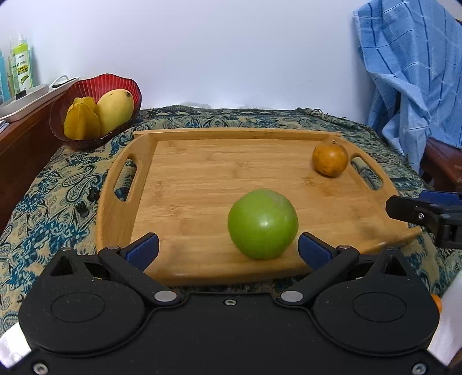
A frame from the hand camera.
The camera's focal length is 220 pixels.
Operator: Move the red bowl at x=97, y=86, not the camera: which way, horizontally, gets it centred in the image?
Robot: right
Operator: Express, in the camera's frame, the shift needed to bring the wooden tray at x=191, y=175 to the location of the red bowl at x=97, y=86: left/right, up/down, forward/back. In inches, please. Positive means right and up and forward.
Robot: -11.0, 8.9, 5.6
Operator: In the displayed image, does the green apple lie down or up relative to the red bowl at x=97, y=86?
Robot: down
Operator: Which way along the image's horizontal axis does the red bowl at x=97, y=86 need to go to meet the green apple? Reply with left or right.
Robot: right
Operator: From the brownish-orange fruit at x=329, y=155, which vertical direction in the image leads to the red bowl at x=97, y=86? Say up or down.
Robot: up
